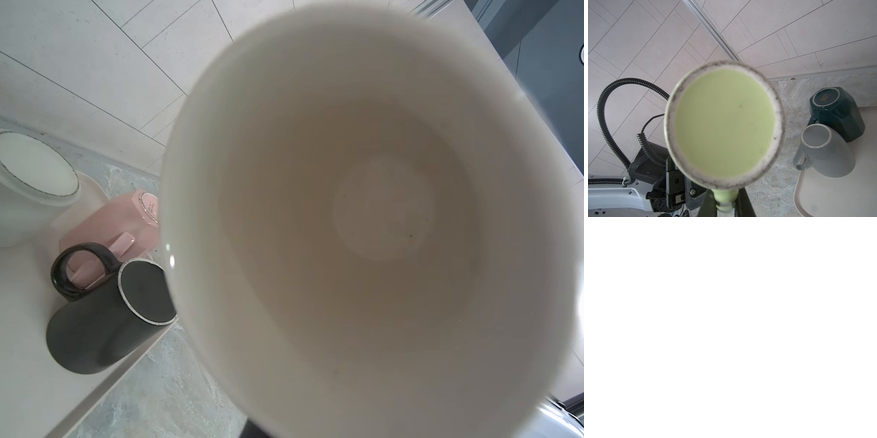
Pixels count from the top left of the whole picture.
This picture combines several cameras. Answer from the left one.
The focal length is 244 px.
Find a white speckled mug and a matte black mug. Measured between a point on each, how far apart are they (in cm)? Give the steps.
White speckled mug: pixel (17, 189), depth ≈ 21.6 cm
Matte black mug: pixel (105, 330), depth ≈ 23.3 cm
Gap in the image plane ≈ 13.9 cm
Depth gap = 23.3 - 21.6 = 1.7 cm
Straight-line distance = √(gap in the image plane² + depth gap²) = √(13.9² + 1.7²) = 14.0 cm
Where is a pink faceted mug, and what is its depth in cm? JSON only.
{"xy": [112, 224], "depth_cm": 29.0}
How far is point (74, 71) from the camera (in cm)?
35.1
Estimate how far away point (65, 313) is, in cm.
24.5
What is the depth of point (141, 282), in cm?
26.0
